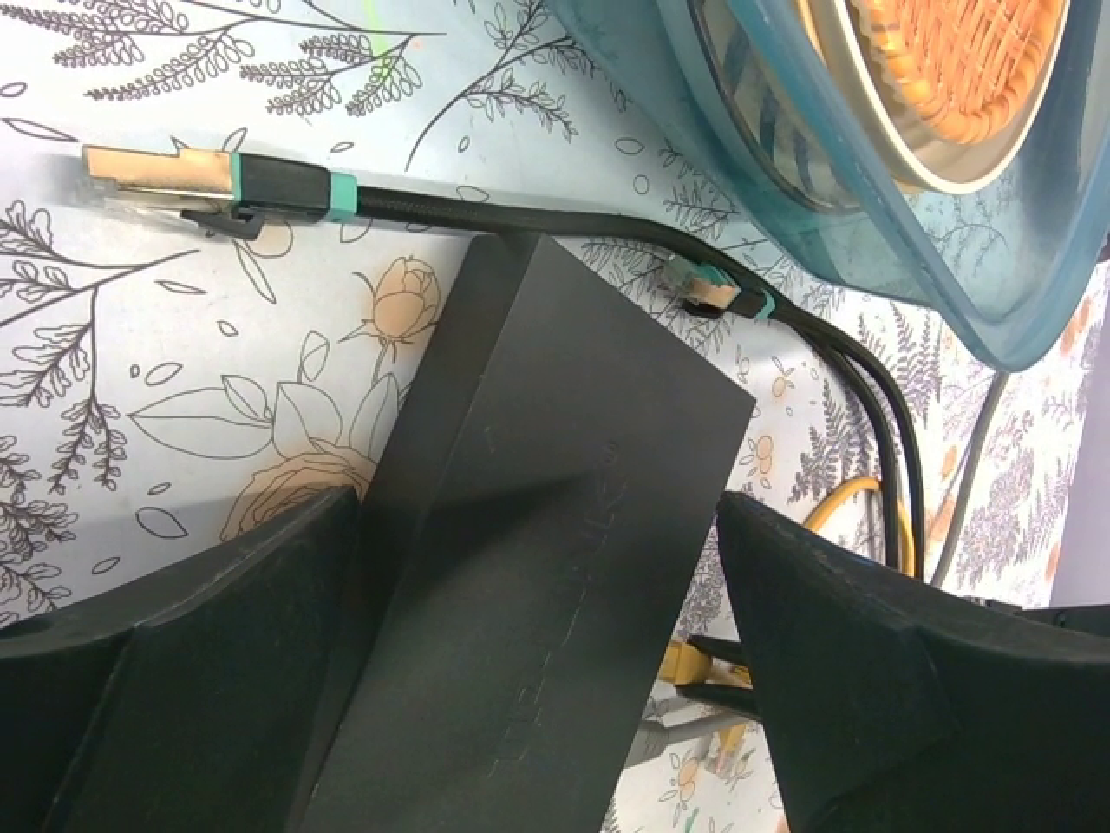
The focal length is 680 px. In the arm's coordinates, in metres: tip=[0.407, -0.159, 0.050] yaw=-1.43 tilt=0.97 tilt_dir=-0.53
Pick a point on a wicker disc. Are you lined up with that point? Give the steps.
Wicker disc: pixel (961, 61)
Where the gripper would land if lowered straight down: (524, 501)
Offset right in the image ≈ 0.141 m
Offset up in the image ≈ 0.115 m
Image right, in the arm's axes = (cos(yaw), sin(yaw)) = (cos(-1.43), sin(-1.43)) = (0.140, -0.990)
Image up, in the arm's axes = (-sin(yaw), cos(yaw)) = (0.990, 0.140)
Move = offset right · image right + offset up · image up = 0.141 · (0.140, -0.990) + 0.115 · (0.990, 0.140) = (0.134, -0.123) m
Goal = tip + move = (0.407, -0.159) + (0.134, -0.123) = (0.541, -0.282) m
Distance to move = √(0.134² + (-0.123)²) = 0.182 m
Lined up (within 0.02 m)? 0.182 ≥ 0.02, so no
